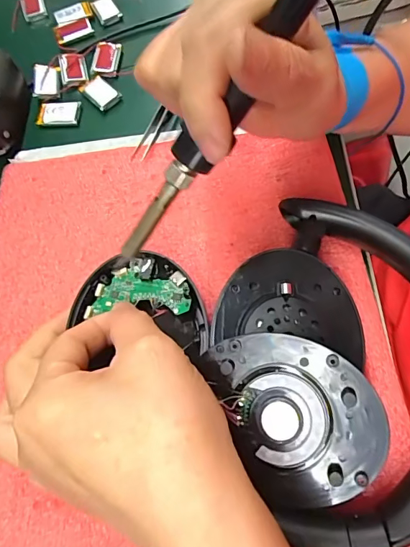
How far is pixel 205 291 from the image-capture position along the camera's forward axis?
24.9 cm

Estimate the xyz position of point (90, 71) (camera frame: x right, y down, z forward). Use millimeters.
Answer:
(-90, -159, 320)

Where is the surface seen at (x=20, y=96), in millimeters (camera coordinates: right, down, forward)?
(-146, -141, 326)

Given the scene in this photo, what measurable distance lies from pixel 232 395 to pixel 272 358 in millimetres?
24

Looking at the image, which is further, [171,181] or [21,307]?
[21,307]

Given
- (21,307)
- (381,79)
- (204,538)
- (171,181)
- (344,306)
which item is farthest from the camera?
(21,307)

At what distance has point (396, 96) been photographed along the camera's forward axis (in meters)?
0.241

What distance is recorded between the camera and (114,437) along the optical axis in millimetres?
154

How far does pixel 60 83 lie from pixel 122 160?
0.097 metres

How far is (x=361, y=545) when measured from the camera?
183 millimetres

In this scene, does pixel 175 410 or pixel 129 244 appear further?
pixel 129 244

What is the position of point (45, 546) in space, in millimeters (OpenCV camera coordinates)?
(-75, 127, 221)

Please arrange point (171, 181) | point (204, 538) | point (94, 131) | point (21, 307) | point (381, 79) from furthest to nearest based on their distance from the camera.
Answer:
point (94, 131), point (21, 307), point (381, 79), point (171, 181), point (204, 538)

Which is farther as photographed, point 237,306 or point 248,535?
point 237,306

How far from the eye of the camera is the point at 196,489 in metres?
0.147

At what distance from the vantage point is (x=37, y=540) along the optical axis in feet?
0.730

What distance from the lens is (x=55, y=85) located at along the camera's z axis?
1.051 feet

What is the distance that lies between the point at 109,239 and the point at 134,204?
0.028 metres

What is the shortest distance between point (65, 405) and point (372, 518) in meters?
0.135

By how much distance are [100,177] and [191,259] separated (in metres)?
0.089

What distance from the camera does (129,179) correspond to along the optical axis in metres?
0.281

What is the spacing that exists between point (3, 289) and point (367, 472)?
0.220 meters

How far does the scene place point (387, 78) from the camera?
0.233m
